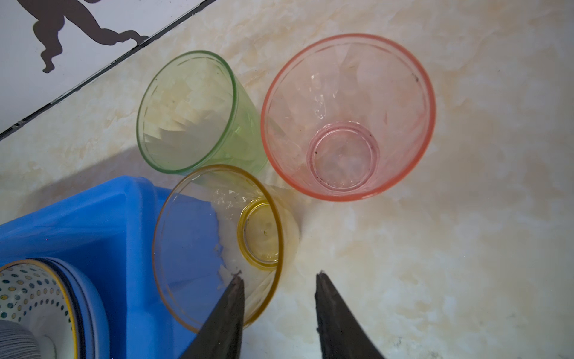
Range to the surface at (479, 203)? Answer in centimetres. 14.7
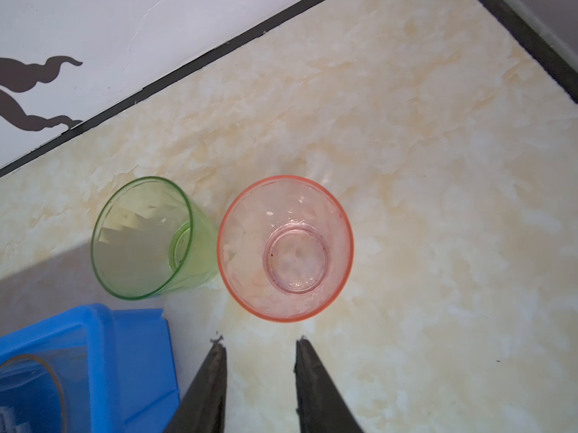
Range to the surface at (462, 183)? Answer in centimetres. 24.0
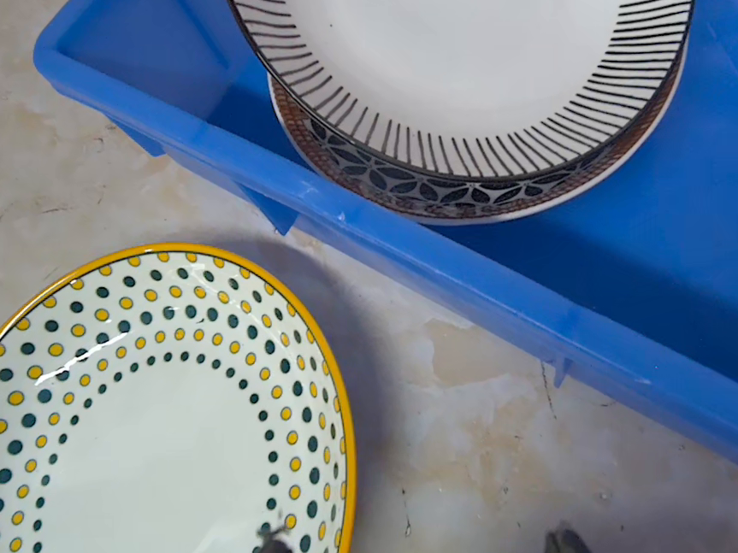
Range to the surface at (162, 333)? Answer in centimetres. 30.4
